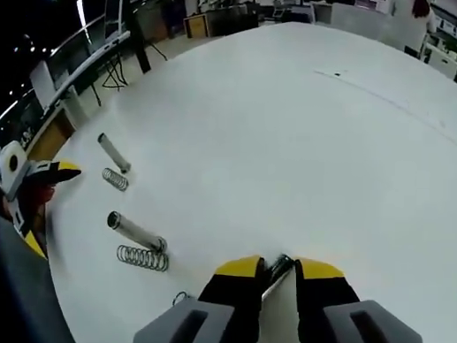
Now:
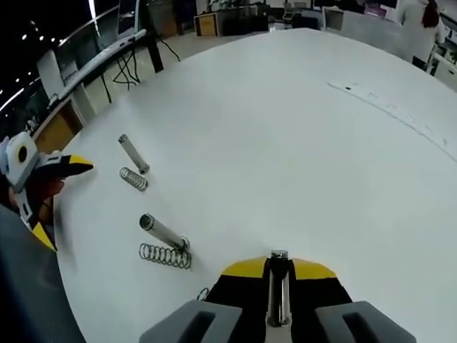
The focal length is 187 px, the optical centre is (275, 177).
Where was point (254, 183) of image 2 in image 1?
[234, 177]
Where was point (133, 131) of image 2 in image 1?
[120, 133]
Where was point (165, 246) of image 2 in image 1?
[142, 247]
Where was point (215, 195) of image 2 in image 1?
[193, 192]
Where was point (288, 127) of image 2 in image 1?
[273, 117]
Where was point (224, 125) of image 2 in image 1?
[207, 119]
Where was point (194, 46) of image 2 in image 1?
[183, 46]
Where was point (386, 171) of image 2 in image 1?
[383, 158]
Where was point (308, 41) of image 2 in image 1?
[298, 35]
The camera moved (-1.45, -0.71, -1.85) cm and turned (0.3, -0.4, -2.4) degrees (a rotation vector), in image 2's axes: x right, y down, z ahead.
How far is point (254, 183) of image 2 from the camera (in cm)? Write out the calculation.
In image 1: (234, 177)
Lens distortion: small
With the camera's turn undone = (234, 177) rotated by (-0.3, 0.4, 2.4) degrees = (235, 176)
Shift in x = 235 − 254 = -19 px
Pixels from centre = 235 − 275 = -40 px
Depth = (focal length × move right − pixels from centre × move ahead) / shift = (187 × (-1.45) − (-40) × (-1.85)) / (-19) = (-271.15 − 74) / (-19) = -345.15 / (-19) = 18.2 cm
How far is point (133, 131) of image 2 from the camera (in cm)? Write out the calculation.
In image 1: (120, 133)
Lens distortion: too large to triangulate
Depth by eye ≈ 24.8 cm
